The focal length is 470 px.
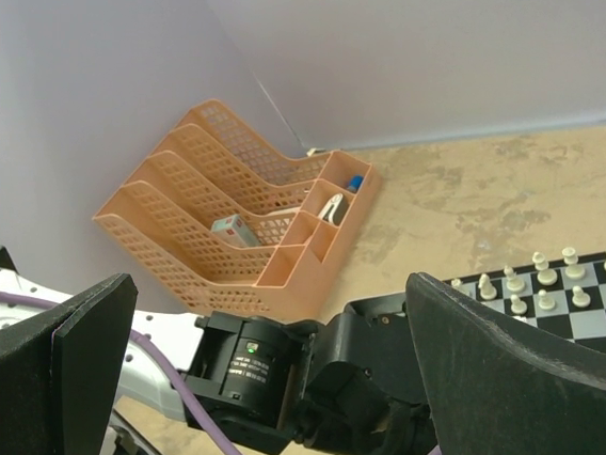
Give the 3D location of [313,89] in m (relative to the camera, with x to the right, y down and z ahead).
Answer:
(0.020, -0.296, 1.001)

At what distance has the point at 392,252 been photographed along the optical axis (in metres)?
0.734

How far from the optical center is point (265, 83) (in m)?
1.068

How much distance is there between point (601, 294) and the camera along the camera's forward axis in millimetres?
494

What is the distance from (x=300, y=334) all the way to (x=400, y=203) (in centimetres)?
52.4

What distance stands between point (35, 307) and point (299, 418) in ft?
0.661

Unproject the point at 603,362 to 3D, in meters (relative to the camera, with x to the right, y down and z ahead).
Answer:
(0.050, 0.023, 0.080)

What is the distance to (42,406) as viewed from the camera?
86 millimetres

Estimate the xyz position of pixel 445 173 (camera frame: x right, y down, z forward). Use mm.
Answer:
(241, -91, 806)

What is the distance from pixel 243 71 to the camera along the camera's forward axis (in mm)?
1046

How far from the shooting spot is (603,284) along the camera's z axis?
1.642 feet

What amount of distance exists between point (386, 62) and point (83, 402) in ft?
2.758

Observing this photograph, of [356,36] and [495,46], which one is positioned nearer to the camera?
[495,46]

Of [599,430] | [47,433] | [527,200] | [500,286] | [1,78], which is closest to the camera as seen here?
[599,430]

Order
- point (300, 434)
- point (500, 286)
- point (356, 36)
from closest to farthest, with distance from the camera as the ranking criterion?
point (300, 434), point (500, 286), point (356, 36)

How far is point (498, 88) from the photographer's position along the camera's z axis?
77.0 centimetres

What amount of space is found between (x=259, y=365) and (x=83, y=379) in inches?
7.96

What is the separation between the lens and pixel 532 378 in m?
0.079

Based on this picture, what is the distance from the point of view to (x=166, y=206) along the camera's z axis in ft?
2.605

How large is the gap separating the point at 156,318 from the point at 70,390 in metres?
0.234

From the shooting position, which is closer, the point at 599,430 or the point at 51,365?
the point at 599,430

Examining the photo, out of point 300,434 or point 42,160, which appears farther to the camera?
point 42,160

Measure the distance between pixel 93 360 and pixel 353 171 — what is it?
0.807m
